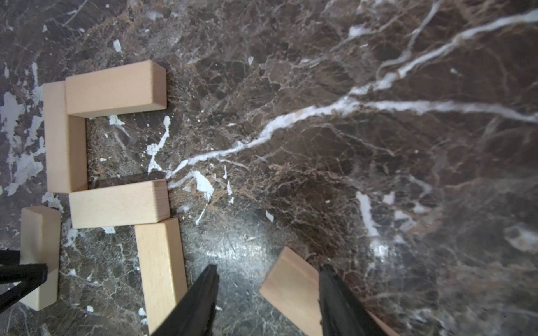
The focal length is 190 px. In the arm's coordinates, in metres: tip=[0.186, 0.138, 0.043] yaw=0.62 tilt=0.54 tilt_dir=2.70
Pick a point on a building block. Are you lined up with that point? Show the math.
Building block: at (66, 161)
Going straight down, the gripper lands at: (278, 256)
Gap right in the image ≈ -0.184 m
Gap up in the image ≈ 0.054 m
Image right, in the arm's axes = (cos(yaw), sin(yaw)) = (cos(0.62), sin(0.62)) = (0.814, 0.581)
Image up, in the arm's axes = (-sin(yaw), cos(yaw)) = (-0.581, 0.814)
Move = gap right × image right + gap up × image up = -0.184 × (0.814, 0.581) + 0.054 × (-0.581, 0.814) = (-0.181, -0.063) m
New position = tip + move = (0.186, 0.138) + (-0.181, -0.063) = (0.005, 0.075) m
Distance to move = √((-0.181)² + (-0.063)²) = 0.192 m
Lined up (within 0.02 m)? 0.192 ≥ 0.02, so no
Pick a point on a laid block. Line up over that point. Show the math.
Laid block: at (126, 89)
Going straight down, the gripper lands at: (278, 256)
Gap right in the image ≈ -0.115 m
Gap up in the image ≈ 0.104 m
Image right, in the arm's axes = (cos(yaw), sin(yaw)) = (cos(0.62), sin(0.62)) = (0.814, 0.581)
Image up, in the arm's axes = (-sin(yaw), cos(yaw)) = (-0.581, 0.814)
Move = gap right × image right + gap up × image up = -0.115 × (0.814, 0.581) + 0.104 × (-0.581, 0.814) = (-0.154, 0.018) m
New position = tip + move = (0.186, 0.138) + (-0.154, 0.018) = (0.032, 0.156) m
Distance to move = √((-0.154)² + 0.018²) = 0.155 m
Lined up before the move (within 0.02 m)? 0.155 ≥ 0.02, so no
